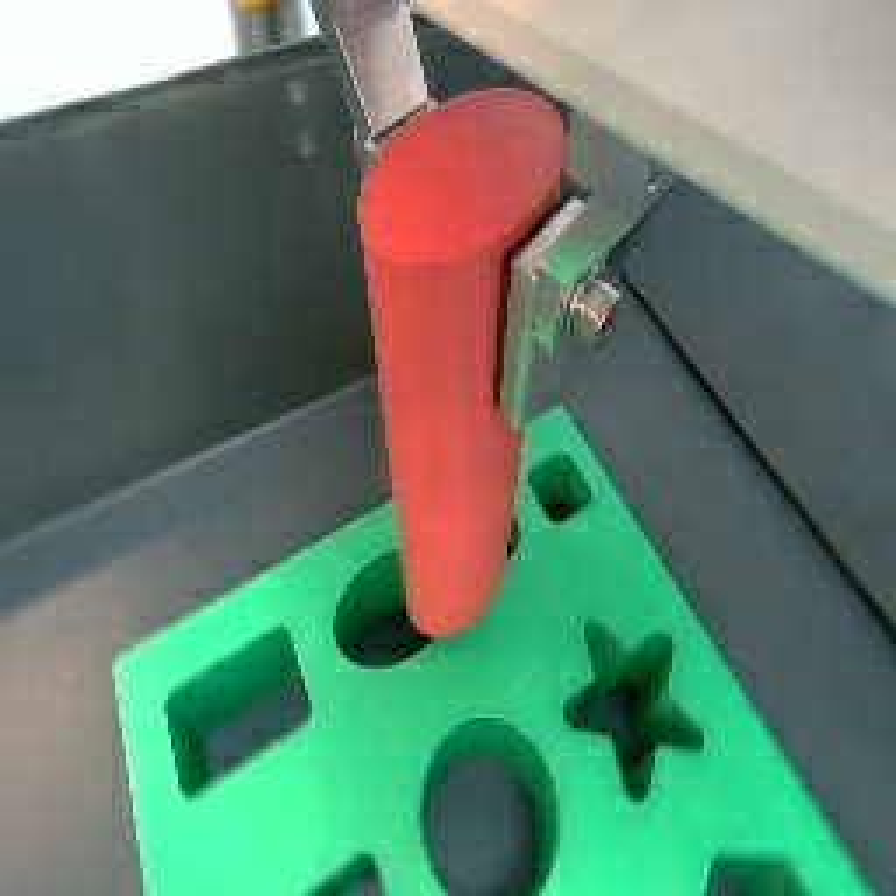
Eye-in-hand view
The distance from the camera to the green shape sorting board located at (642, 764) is 22.4cm.
